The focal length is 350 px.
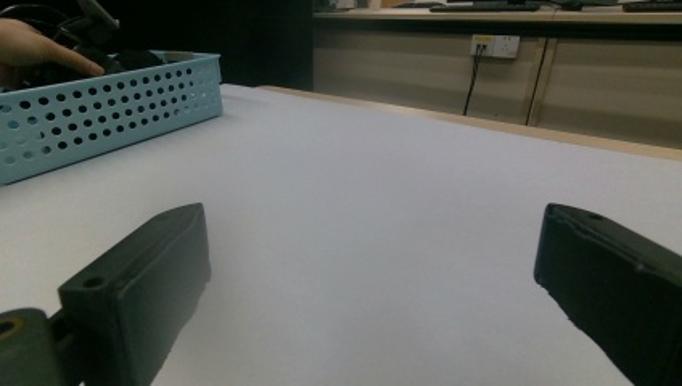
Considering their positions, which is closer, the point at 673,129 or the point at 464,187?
the point at 464,187

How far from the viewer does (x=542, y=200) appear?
0.287m

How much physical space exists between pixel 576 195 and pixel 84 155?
0.490 meters

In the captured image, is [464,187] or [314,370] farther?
[464,187]

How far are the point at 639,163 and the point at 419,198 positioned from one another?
0.229 meters

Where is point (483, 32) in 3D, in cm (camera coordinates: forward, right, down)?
(130.7, 53.7, -60.0)

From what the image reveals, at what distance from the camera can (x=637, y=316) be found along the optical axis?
6.5 cm

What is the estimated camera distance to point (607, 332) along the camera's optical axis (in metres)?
0.072

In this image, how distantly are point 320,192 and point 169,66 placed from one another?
0.902 ft

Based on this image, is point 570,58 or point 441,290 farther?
point 570,58

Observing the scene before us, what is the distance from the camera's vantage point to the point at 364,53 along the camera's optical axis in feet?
5.301

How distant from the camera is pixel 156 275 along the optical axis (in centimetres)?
6.7

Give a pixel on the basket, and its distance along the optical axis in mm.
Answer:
[121,105], 396 mm

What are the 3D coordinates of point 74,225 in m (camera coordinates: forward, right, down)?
(0.279, -0.214, 0.027)

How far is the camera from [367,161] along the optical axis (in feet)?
1.195

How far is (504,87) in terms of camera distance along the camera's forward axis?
1.370 m

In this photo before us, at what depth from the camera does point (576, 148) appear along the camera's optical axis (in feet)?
1.218

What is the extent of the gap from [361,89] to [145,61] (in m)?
1.299
